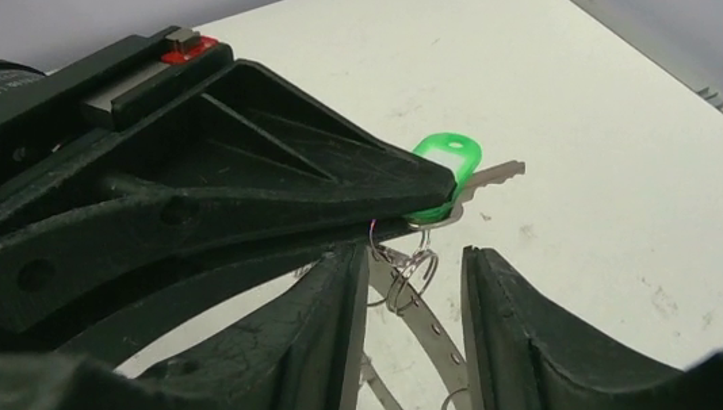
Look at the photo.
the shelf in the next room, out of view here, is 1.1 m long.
What's the z-distance of the green key near 447,157 from the camera? Answer: 19.2 centimetres
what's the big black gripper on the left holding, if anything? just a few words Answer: a key with a green tag
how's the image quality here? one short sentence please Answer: it's evenly lit but a bit soft and grainy.
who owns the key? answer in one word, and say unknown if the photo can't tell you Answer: unknown
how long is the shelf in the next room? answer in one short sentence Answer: the shelf in the next room is 1.1 m long.
